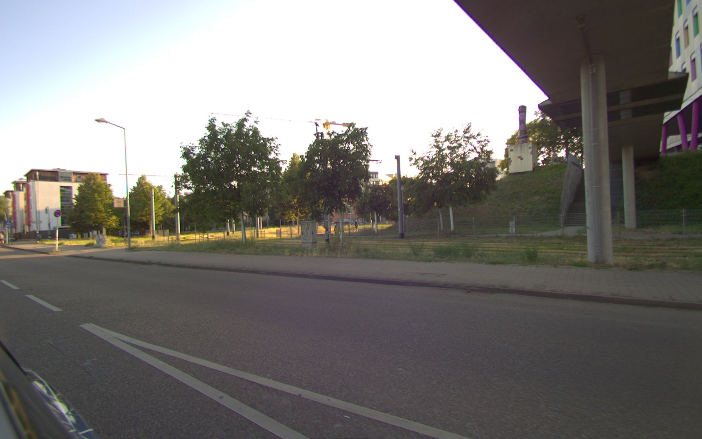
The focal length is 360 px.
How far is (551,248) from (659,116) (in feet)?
26.1

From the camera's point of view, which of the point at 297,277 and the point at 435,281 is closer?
the point at 435,281

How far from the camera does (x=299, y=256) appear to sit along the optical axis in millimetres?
15639

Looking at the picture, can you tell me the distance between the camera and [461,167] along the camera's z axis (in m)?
26.7

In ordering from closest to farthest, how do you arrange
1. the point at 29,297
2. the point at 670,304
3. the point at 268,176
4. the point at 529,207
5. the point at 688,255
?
the point at 670,304 < the point at 29,297 < the point at 688,255 < the point at 268,176 < the point at 529,207

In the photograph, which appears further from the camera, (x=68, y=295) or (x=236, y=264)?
(x=236, y=264)

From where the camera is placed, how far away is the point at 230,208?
76.0ft

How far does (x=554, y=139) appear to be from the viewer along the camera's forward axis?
40.4 m

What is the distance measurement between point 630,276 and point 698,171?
28362 millimetres

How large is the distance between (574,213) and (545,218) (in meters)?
3.81

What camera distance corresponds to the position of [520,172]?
39936 millimetres

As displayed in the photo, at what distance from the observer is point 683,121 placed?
130ft

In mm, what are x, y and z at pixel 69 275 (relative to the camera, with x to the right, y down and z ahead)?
(-10068, 2019, 13318)

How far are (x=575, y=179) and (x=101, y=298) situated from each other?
42209 millimetres

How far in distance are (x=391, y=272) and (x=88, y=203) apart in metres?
57.2

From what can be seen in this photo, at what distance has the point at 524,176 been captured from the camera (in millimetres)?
38632

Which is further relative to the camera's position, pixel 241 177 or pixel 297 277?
pixel 241 177

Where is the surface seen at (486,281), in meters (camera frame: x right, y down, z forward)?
(3.41, 1.48, 8.83)

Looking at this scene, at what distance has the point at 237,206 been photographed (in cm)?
2317

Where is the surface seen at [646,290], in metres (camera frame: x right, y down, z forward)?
(6.02, 1.40, 7.29)

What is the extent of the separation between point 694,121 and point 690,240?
28.5m

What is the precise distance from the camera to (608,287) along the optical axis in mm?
7638

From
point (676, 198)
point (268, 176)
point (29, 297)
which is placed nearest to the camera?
point (29, 297)
